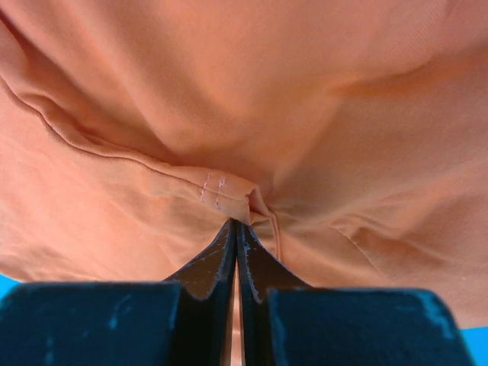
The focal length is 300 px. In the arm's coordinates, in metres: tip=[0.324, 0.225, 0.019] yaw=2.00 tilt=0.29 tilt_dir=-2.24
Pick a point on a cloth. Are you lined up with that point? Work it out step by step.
Cloth: pixel (322, 123)
Spot straight below the gripper: (236, 226)
Error right in the image ≈ 0.032 m
Error up in the image ≈ 0.059 m
Image right, in the arm's axes = (cos(yaw), sin(yaw)) = (cos(2.00), sin(2.00)) = (-0.416, 0.909)
Image up, in the arm's axes = (-sin(yaw), cos(yaw)) = (-0.909, -0.416)
Move = error right · image right + error up · image up = 0.032 · (-0.416, 0.909) + 0.059 · (-0.909, -0.416) = (-0.067, 0.005) m
New position = tip + move = (0.324, 0.225) + (-0.067, 0.005) = (0.257, 0.230) m
Length of the move = √((-0.067)² + 0.005²) = 0.067 m
Lined up (within 0.02 m)? 0.067 ≥ 0.02, so no
